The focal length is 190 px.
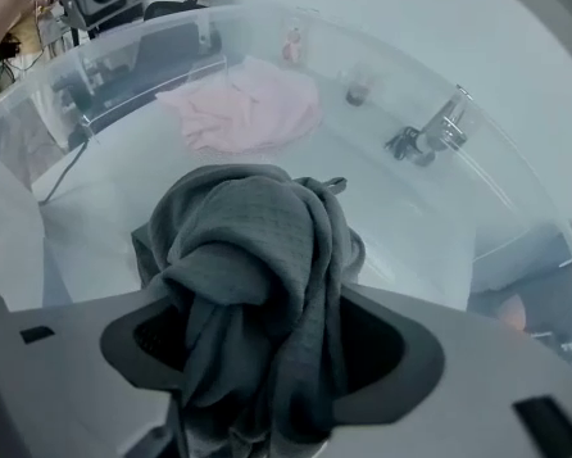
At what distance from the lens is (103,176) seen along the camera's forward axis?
1.148 ft

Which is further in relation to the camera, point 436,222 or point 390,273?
point 436,222

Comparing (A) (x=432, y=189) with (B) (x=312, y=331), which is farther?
(A) (x=432, y=189)

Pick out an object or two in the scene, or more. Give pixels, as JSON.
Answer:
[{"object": "grey knit garment", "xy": [244, 252]}]

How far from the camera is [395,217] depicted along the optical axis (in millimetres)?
461

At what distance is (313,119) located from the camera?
491 millimetres

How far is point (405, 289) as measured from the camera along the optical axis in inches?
15.82

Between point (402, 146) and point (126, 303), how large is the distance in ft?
2.254

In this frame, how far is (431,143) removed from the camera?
0.394 metres

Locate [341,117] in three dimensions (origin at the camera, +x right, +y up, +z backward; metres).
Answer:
(0.190, 0.354, -0.554)

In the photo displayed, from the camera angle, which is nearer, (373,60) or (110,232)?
(110,232)

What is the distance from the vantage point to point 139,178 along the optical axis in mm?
370

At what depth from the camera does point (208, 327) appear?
0.083 metres

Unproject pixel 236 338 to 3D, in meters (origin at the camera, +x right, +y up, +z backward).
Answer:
(-0.022, -0.052, -0.087)

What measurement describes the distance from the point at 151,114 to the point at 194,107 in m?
0.176

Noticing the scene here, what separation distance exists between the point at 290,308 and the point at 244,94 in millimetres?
455

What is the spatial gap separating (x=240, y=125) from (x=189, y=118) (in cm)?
15.9

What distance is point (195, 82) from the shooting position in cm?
45.9
